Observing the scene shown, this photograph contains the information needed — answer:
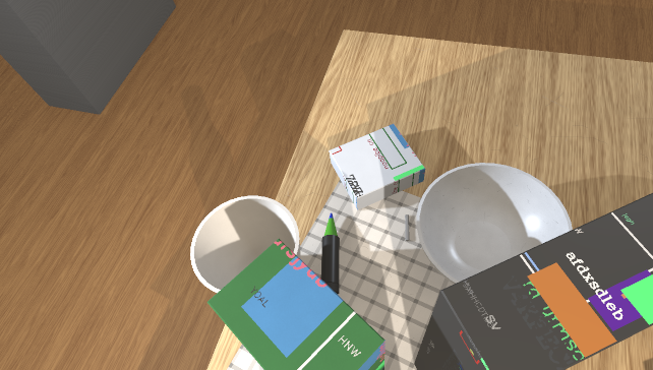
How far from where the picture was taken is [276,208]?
0.372m

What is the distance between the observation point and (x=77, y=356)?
1164mm

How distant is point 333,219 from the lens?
1.498 feet

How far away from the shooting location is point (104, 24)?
160.7 cm

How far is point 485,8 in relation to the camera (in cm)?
175.0

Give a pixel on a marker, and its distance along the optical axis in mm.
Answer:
(331,256), 426 mm

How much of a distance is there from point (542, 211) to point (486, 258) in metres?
0.070

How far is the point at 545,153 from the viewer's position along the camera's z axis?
0.485 m

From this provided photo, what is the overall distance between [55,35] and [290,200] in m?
1.349

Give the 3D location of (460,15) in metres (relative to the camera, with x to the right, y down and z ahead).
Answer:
(0.541, -0.678, 1.743)

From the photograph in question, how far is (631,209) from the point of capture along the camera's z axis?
223 mm

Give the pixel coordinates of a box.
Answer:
(303,336)

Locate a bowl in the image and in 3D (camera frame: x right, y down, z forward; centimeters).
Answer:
[485, 218], at (16.7, 3.5, 44.4)

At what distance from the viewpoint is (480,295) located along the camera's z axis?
0.207 metres

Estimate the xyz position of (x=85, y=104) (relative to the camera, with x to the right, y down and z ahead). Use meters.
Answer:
(-0.886, -0.296, 1.619)
